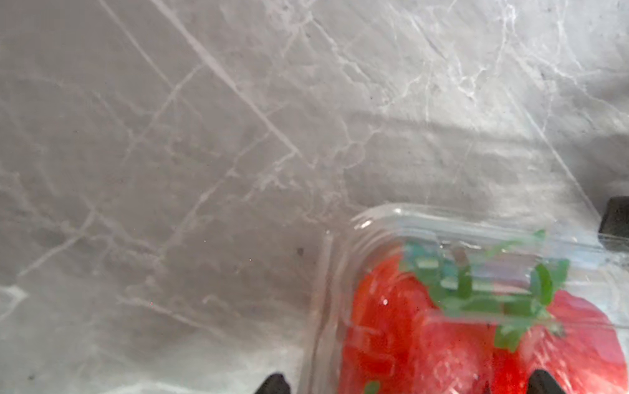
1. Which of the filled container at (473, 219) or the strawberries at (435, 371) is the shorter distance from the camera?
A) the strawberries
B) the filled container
A
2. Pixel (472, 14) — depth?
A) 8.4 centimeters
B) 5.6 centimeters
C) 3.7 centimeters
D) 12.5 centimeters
D
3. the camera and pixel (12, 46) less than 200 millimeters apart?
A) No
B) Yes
B
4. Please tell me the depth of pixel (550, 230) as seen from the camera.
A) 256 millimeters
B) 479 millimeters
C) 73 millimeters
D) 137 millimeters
D
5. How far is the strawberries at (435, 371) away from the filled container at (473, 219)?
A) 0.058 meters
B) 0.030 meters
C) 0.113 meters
A
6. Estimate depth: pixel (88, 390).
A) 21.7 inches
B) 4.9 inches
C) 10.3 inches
B
